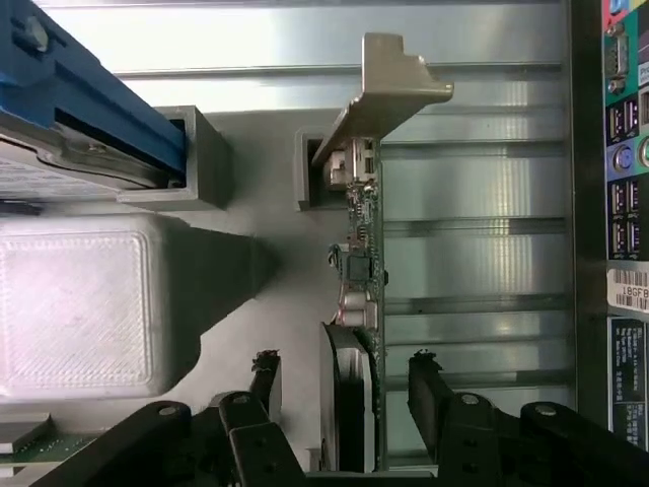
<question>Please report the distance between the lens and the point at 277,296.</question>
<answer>7.9 inches.</answer>
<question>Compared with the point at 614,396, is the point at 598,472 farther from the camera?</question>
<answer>No.</answer>
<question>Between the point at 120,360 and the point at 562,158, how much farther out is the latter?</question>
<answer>5.6 inches.</answer>
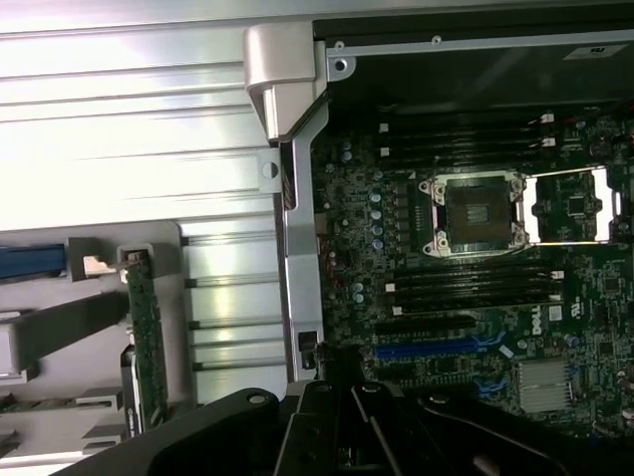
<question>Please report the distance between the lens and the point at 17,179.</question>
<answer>14.5 inches.</answer>
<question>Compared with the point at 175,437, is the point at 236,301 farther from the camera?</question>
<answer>Yes.</answer>
